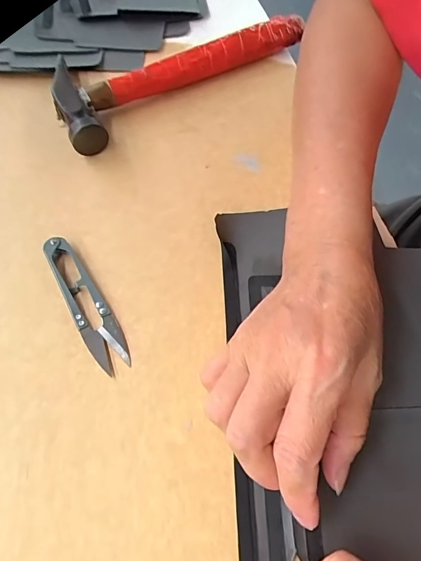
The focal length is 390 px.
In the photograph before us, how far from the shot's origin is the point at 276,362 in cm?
19.0

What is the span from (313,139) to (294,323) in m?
0.135

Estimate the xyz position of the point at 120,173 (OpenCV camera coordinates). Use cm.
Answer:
(-7.3, -8.6, 31.0)

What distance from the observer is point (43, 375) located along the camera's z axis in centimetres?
23.8

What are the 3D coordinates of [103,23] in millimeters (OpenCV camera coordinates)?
(-106, -254, 380)

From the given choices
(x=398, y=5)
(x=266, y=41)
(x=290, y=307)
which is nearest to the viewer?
(x=290, y=307)

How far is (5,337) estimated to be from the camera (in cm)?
24.8

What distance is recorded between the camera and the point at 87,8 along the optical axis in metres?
0.395

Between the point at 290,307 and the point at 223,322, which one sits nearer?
the point at 290,307

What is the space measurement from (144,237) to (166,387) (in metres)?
0.110

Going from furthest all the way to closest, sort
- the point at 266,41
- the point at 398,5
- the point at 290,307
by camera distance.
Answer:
1. the point at 266,41
2. the point at 398,5
3. the point at 290,307

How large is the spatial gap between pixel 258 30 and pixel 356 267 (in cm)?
26.2

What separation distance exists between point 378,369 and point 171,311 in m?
0.131

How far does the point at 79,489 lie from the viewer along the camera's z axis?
0.702 ft

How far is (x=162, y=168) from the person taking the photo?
0.313 metres

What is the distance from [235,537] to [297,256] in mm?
161

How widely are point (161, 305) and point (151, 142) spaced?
0.483ft

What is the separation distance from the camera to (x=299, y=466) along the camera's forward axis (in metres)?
0.171

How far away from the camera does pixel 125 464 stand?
0.720ft

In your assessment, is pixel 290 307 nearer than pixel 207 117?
Yes

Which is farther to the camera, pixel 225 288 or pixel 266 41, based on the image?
pixel 266 41

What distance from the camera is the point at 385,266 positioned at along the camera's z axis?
0.279 meters

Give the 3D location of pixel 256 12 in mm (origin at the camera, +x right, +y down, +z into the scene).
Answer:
(63, -365, 524)
